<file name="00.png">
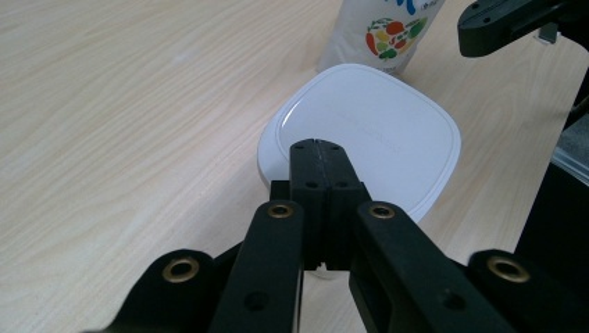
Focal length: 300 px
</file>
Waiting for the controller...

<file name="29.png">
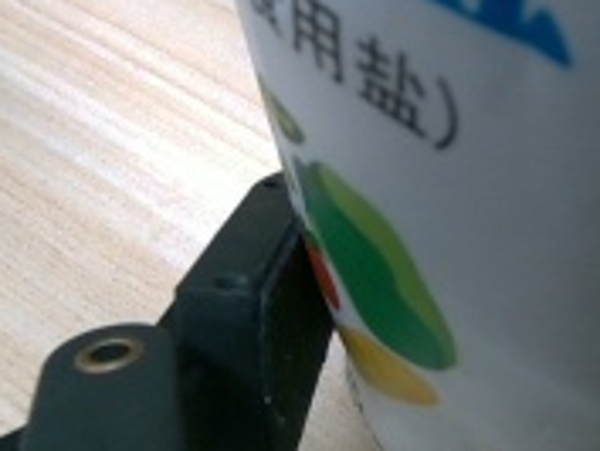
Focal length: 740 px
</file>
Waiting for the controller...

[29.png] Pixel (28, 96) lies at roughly 0.17 m from the camera.
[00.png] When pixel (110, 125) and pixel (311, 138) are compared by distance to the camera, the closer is pixel (311, 138).
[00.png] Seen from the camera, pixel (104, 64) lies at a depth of 0.29 m.
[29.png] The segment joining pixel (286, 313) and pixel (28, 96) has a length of 0.12 m.
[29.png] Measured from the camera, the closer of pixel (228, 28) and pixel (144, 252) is pixel (144, 252).
